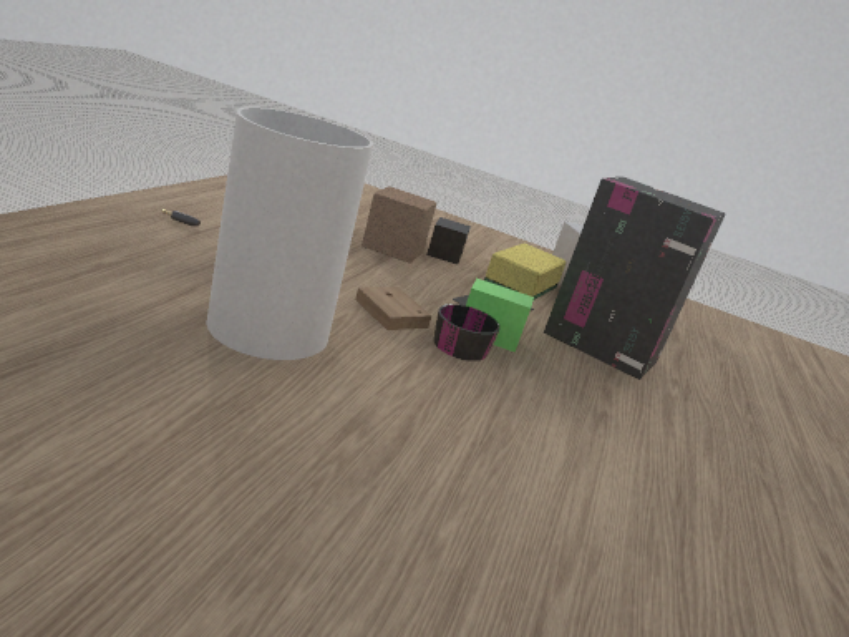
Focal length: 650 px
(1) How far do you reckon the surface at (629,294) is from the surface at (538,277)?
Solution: 13.4 centimetres
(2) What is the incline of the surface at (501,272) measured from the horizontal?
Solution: 89°
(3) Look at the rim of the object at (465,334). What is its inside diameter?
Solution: 5.2 centimetres
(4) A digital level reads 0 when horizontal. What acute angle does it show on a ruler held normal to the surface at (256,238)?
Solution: 0°
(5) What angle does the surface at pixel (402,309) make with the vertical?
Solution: 88°
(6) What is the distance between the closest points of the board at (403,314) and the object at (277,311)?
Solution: 5.8 centimetres
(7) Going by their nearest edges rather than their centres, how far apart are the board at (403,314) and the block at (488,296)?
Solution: 2.9 centimetres
